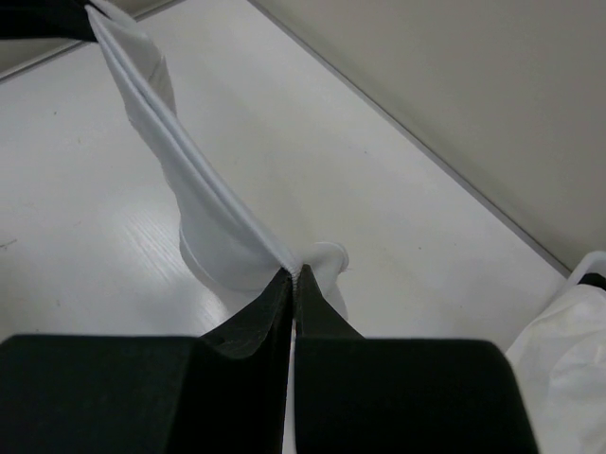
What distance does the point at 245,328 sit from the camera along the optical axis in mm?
83

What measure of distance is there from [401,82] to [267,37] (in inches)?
11.81

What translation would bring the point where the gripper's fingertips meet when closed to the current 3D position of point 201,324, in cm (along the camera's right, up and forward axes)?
(-14.9, -12.2, 37.3)

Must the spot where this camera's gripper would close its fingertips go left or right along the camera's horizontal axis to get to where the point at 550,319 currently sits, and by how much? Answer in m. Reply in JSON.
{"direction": "right", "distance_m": 0.280}

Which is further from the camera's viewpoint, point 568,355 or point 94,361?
point 568,355

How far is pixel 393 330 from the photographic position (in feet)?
1.838

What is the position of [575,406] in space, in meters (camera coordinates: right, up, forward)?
(0.291, -0.201, 0.405)

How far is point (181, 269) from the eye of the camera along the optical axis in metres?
0.549

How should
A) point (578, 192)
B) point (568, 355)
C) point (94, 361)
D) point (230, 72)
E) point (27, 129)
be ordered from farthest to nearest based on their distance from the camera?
point (230, 72), point (27, 129), point (578, 192), point (568, 355), point (94, 361)

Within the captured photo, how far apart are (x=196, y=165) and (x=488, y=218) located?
2.017 feet

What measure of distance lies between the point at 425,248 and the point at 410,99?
27.8cm

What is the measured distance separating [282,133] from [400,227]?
0.878ft

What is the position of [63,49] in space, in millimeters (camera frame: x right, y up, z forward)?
(-461, 326, 685)

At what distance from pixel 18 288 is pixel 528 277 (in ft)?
2.575

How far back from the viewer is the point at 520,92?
0.530 metres

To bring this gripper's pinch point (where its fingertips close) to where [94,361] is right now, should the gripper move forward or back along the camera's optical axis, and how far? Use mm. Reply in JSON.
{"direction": "back", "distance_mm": 117}

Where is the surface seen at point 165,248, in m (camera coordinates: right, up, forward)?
(-0.220, -0.036, 0.558)

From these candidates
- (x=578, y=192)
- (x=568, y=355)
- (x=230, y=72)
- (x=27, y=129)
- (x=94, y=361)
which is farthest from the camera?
(x=230, y=72)

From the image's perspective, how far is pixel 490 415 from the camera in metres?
0.030

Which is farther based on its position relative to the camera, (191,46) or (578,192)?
(191,46)

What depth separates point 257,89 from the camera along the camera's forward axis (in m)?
0.707

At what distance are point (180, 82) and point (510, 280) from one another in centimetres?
68.5

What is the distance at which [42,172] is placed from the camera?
0.577 m

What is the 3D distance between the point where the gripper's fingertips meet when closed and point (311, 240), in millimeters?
449

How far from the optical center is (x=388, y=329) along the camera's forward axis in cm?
56.0

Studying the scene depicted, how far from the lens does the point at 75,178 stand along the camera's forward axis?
58.1 cm
